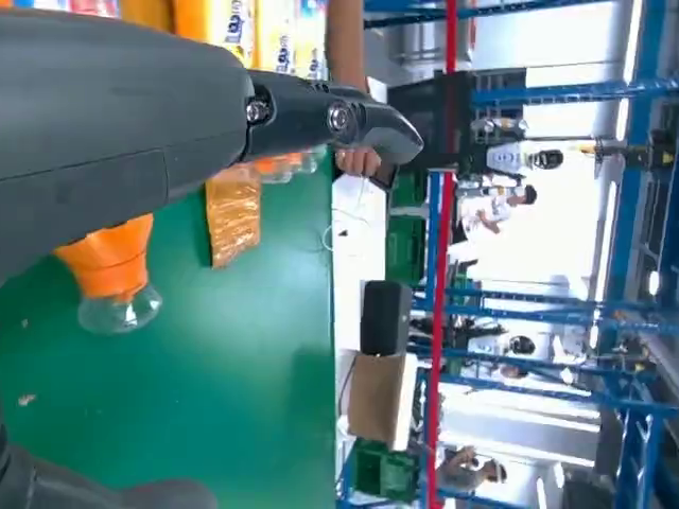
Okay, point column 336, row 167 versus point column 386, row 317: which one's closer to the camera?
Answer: point column 336, row 167
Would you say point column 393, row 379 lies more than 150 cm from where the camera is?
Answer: no
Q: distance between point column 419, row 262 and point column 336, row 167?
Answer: 170.9 cm
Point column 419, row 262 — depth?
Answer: 258.0 cm
